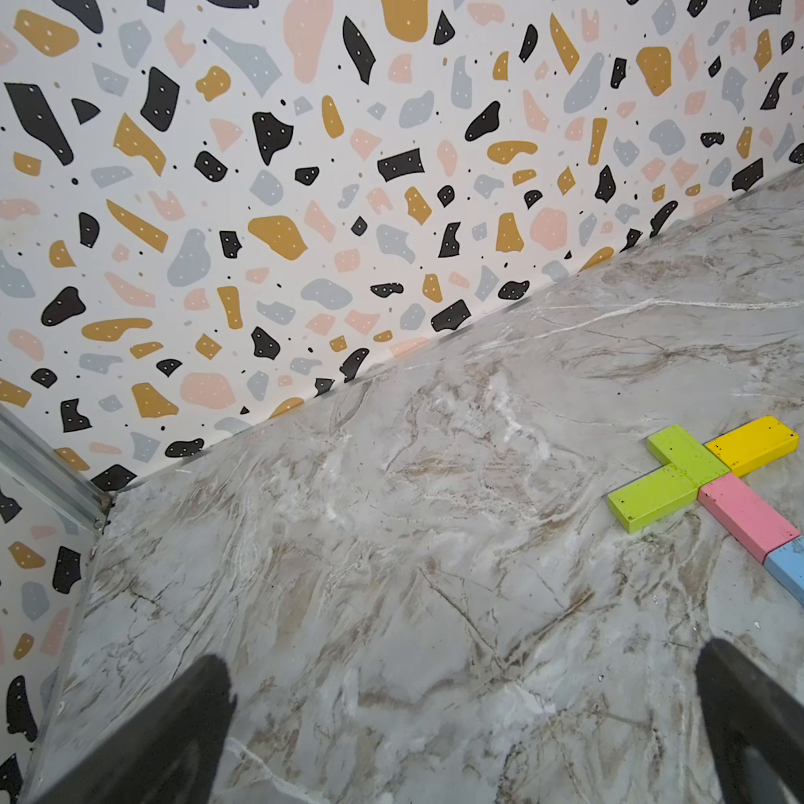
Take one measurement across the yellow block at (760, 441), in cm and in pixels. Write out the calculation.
True span ≈ 6.1 cm
Edge pixels: (721, 460), (789, 428)
Span in pixels = √((789 − 721)² + (460 − 428)²) = 75 px
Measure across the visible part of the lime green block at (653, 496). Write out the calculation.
True span ≈ 6.3 cm
Edge pixels: (616, 515), (688, 479)
Span in pixels = √((688 − 616)² + (515 − 479)²) = 80 px
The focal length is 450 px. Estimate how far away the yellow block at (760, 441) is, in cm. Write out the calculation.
Depth = focal length × true span / span in pixels = 450 × 6.1 / 75 = 36.6 cm
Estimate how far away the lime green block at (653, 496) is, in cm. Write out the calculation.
Depth = focal length × true span / span in pixels = 450 × 6.3 / 80 = 35.4 cm
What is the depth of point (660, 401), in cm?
42.3
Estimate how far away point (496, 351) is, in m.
0.55
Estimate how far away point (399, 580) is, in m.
0.37
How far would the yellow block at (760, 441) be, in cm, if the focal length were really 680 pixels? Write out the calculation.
Depth = focal length × true span / span in pixels = 680 × 6.1 / 75 = 55.3 cm
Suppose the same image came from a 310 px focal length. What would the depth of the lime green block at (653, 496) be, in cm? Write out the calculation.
Depth = focal length × true span / span in pixels = 310 × 6.3 / 80 = 24.4 cm
